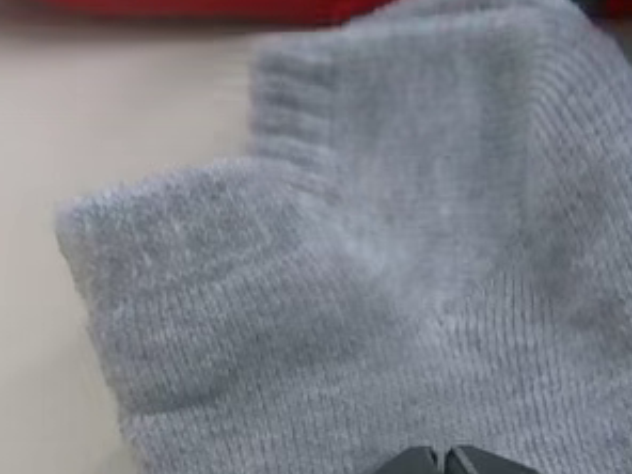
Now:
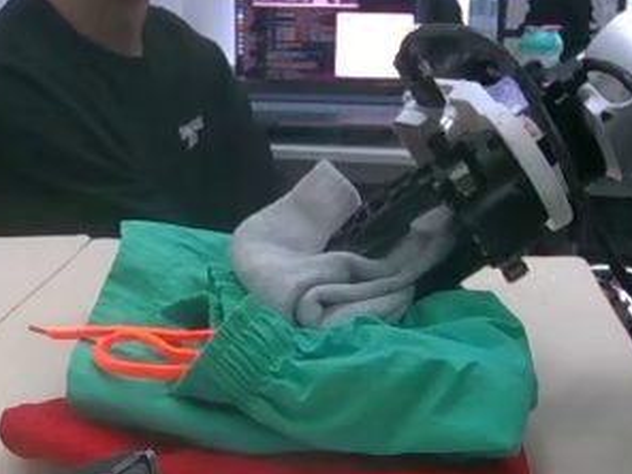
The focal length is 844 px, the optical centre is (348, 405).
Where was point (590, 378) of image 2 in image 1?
out of view
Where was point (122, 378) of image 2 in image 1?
out of view
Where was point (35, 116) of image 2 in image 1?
out of view
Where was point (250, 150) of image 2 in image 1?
out of view
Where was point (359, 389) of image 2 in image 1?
out of view
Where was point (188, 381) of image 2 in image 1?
out of view
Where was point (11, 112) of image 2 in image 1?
out of view
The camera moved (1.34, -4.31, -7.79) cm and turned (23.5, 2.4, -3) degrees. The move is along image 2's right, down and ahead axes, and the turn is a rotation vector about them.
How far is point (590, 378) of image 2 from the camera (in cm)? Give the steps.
Match in image 1: out of view, so can't triangulate
Depth by eye: about 46.1 cm
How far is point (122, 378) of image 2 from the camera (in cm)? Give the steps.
Match in image 1: out of view, so can't triangulate
Depth by eye: about 35.8 cm
